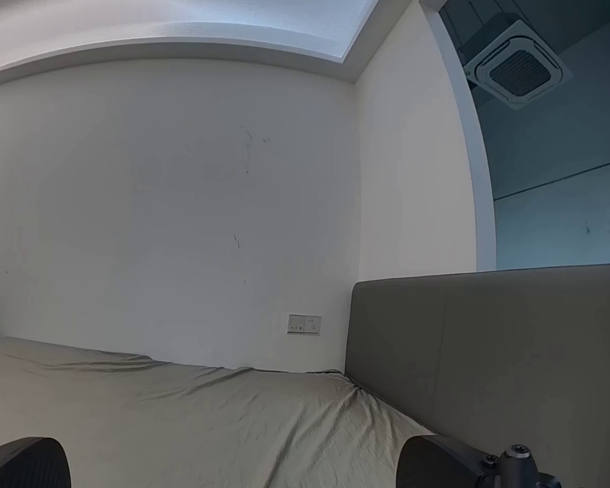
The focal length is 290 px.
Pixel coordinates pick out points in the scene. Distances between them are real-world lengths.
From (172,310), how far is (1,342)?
39.40 inches

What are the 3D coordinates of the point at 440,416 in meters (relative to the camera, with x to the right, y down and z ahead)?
(0.446, 0.489, 0.735)

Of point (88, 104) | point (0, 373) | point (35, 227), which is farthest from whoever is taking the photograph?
point (88, 104)

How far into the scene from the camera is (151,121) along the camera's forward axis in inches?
57.40

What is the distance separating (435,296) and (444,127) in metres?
0.65

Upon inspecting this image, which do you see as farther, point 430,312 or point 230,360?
point 230,360

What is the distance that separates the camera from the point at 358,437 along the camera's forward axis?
2.331 feet

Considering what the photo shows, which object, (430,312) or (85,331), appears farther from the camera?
(85,331)

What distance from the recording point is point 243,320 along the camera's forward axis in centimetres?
140.7

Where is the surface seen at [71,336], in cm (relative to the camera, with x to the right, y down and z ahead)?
(-121.3, 45.4, 112.5)

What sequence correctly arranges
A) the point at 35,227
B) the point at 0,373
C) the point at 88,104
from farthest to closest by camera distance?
the point at 88,104
the point at 35,227
the point at 0,373

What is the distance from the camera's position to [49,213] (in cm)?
119.7

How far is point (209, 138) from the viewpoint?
1531 mm

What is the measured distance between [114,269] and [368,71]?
1916 millimetres

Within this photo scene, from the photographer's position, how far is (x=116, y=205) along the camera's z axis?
52.07 inches

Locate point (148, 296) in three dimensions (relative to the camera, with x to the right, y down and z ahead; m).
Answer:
(-0.781, 0.248, 1.292)

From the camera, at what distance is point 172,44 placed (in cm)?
146.6

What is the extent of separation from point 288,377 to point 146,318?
30.55 inches

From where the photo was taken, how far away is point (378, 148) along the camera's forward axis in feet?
5.09

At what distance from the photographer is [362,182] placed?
5.642 ft

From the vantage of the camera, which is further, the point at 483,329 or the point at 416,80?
the point at 416,80

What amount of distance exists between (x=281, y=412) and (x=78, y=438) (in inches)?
24.87

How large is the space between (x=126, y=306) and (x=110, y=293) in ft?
0.37
